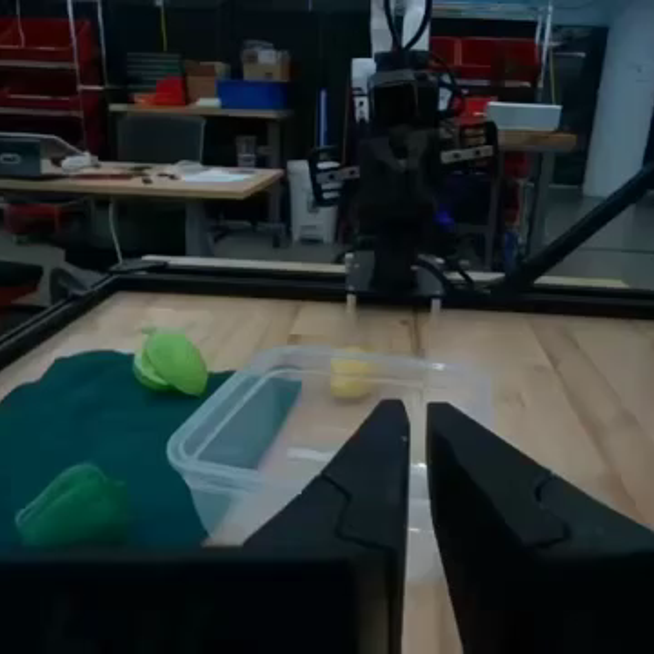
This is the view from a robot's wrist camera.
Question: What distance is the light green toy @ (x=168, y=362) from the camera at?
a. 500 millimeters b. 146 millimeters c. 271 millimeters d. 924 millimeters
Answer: a

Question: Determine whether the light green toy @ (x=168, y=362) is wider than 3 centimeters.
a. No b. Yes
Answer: b

